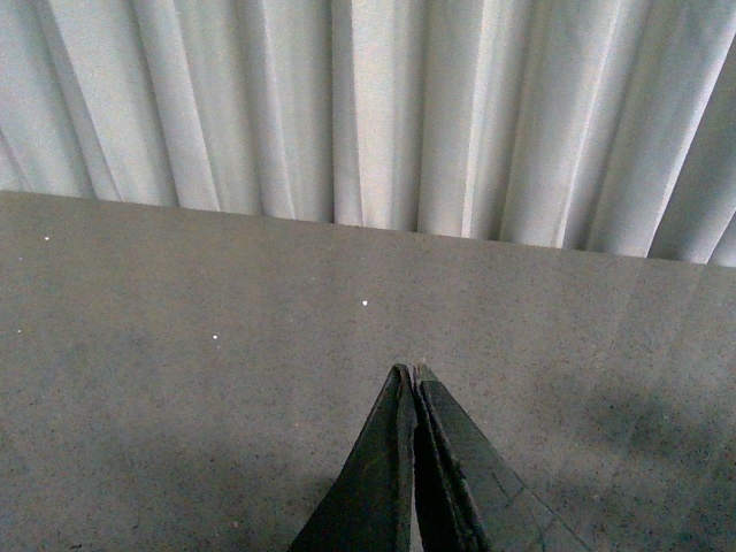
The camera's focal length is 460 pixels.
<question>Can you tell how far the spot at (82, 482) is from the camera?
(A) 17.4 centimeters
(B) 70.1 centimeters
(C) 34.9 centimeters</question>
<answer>(C)</answer>
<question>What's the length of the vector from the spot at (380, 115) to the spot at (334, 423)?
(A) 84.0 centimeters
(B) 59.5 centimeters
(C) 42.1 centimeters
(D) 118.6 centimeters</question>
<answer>(C)</answer>
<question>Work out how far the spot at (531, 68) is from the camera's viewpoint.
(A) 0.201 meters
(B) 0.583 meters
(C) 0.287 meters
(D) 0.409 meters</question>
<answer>(B)</answer>
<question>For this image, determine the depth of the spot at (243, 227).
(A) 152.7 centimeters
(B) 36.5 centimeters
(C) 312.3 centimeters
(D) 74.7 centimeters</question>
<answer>(D)</answer>
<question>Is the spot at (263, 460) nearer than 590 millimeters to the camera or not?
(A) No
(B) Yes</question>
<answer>(B)</answer>
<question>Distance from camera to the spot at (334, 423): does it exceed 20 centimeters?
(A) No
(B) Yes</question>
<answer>(B)</answer>
